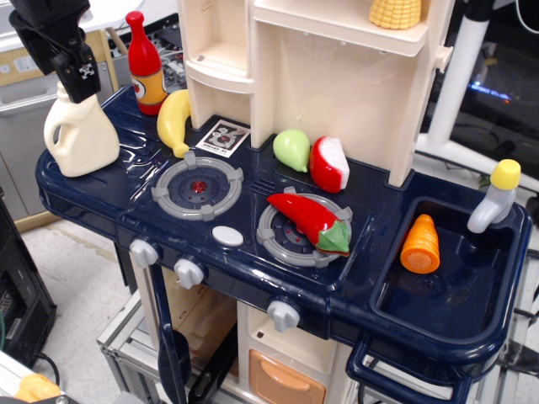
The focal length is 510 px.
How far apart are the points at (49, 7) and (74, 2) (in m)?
0.021
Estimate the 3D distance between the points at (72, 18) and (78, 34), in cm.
2.0
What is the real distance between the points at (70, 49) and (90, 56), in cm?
2.7
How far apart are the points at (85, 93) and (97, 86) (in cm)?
1.1
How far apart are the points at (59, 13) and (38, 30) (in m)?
0.020
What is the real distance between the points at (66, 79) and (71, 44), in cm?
3.3
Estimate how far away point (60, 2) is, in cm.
38.7
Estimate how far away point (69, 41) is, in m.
0.382
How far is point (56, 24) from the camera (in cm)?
39.3
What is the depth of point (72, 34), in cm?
38.7
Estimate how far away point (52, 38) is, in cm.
38.4
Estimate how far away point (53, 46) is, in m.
0.409
